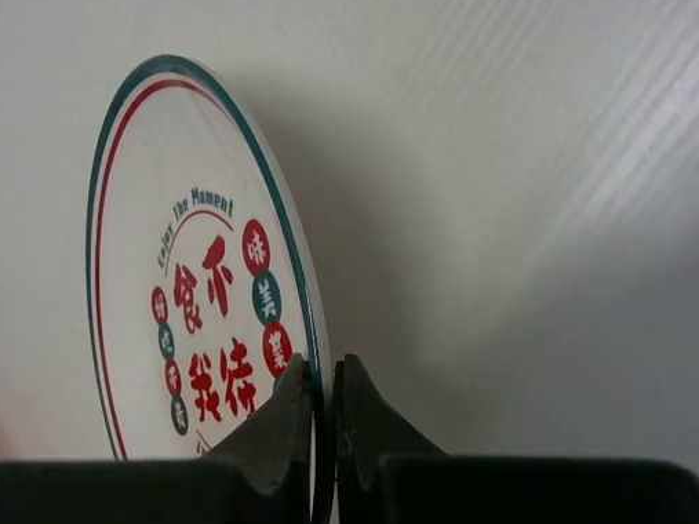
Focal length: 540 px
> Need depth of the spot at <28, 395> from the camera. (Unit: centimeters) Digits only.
32.6
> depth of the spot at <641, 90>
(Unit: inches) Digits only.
5.4
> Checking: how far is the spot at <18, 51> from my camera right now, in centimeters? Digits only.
28.4
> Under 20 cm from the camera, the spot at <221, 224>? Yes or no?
Yes
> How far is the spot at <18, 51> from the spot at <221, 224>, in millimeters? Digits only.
206
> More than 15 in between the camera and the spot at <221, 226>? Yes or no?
No
